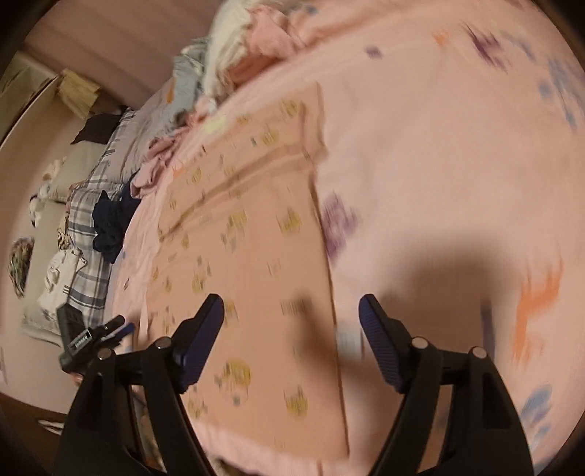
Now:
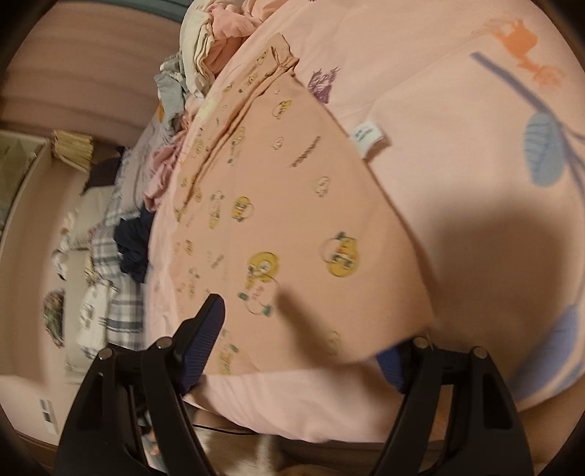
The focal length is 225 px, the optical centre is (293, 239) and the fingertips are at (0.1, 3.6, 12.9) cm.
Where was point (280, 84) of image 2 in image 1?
[296, 180]
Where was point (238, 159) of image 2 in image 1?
[232, 249]
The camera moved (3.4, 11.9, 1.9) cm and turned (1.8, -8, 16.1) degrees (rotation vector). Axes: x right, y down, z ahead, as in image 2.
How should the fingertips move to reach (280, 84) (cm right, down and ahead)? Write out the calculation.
Same point in image 1: (296, 180)
Lens distortion: too large to triangulate
Depth by eye ≈ 21.0 cm
Right of the camera ≈ -1.5 cm
Down from the camera ≈ -17.6 cm
Offset = (right, down, depth) - fingertips = (-1.5, -17.6, 21.0) - (0.1, 3.6, 12.9) = (-1.6, -21.2, 8.1) cm
Would closing now pinch that exact spot? no
